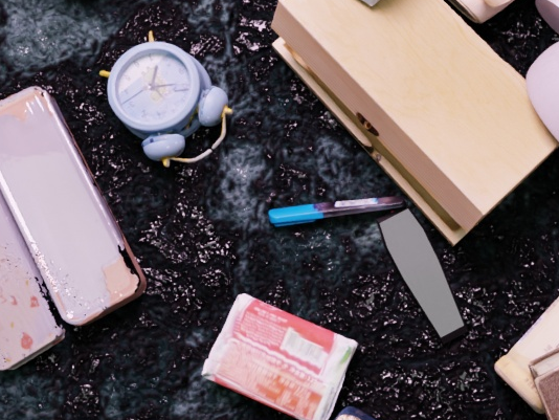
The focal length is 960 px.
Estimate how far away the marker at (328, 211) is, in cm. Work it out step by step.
Edge pixels: (268, 219), (404, 200)
Real size parallel to the image plane ~ 12.2 cm
Apparent size = sqrt((404 - 268)**2 + (219 - 200)**2) = 137 px
Distance from the camera = focal length * real size / apparent size = 960 * 12.2 / 137 = 85.5 cm
